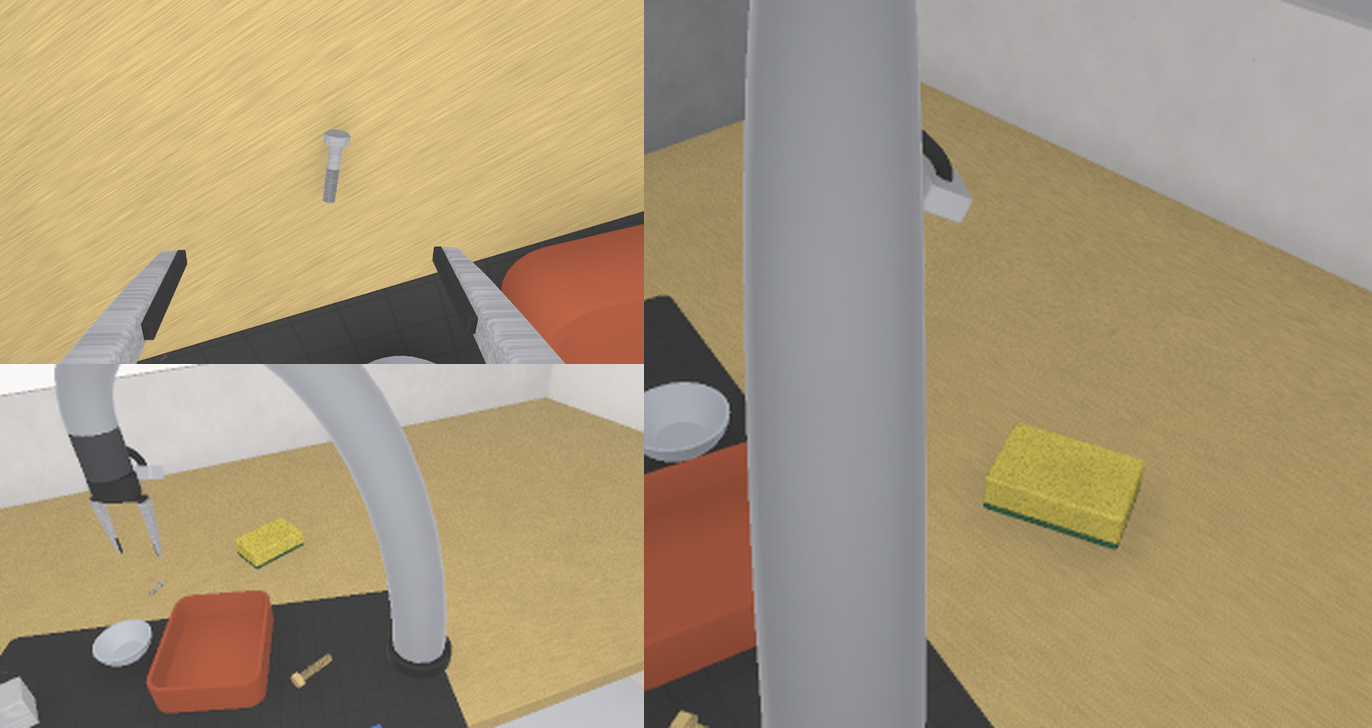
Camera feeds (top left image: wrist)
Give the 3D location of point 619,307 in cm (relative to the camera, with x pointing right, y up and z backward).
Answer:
(12.4, -5.2, -18.0)

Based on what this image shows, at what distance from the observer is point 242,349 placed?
0.244 metres

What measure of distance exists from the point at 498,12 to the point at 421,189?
3.20 inches

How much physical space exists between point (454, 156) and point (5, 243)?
21.7cm

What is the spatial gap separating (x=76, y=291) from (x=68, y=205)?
2.03 inches

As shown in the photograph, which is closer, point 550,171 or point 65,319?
point 550,171

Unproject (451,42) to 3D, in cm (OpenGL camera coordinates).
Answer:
(5.3, 5.7, -17.5)

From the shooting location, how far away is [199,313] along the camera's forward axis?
232 mm

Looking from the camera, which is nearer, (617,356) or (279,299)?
(279,299)

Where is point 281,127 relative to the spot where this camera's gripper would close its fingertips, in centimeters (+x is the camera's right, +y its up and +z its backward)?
(-1.4, 4.5, -6.4)

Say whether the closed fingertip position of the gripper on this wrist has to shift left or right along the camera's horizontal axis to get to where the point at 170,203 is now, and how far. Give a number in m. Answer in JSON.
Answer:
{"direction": "left", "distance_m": 0.067}

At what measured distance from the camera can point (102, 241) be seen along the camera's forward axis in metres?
0.210

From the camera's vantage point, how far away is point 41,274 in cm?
21.7

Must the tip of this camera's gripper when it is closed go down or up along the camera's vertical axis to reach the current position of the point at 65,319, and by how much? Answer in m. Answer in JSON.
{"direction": "down", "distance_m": 0.053}

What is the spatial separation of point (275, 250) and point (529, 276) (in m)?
0.126

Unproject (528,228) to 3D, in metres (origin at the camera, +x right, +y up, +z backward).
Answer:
(0.103, -0.023, -0.217)

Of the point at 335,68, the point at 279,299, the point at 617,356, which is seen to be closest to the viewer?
the point at 335,68

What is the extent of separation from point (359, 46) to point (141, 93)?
0.301 feet

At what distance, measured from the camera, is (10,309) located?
226 mm

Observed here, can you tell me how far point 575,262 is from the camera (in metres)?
0.206

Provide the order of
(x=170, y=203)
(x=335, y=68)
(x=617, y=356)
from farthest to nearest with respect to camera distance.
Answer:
(x=617, y=356)
(x=170, y=203)
(x=335, y=68)

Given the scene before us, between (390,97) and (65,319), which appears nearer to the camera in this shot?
(390,97)

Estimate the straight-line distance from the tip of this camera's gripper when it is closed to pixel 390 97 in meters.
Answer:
0.089

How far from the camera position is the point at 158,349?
0.795ft

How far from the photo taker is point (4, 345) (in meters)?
0.236

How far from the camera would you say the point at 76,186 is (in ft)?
0.645

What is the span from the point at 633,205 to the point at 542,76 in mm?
88
